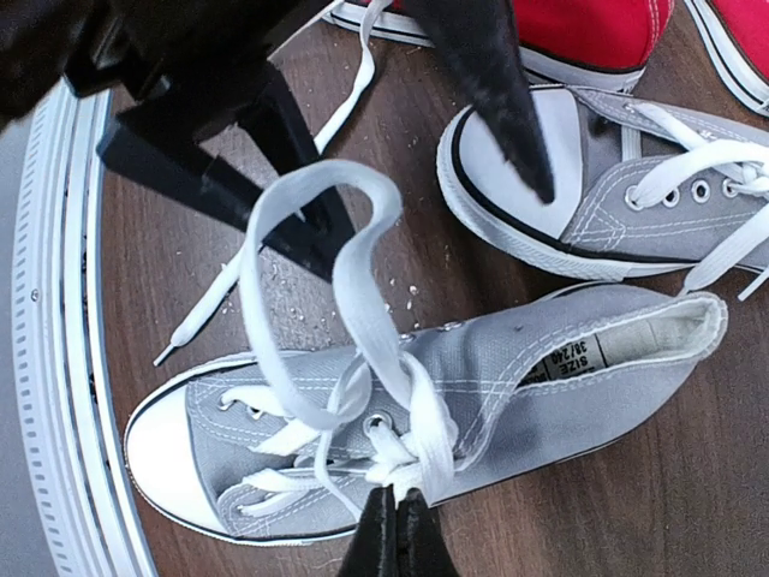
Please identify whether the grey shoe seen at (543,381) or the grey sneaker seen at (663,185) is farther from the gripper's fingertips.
the grey sneaker
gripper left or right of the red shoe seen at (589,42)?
left
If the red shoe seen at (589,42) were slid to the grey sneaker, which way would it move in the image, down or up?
down
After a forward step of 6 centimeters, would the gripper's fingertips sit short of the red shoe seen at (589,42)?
yes
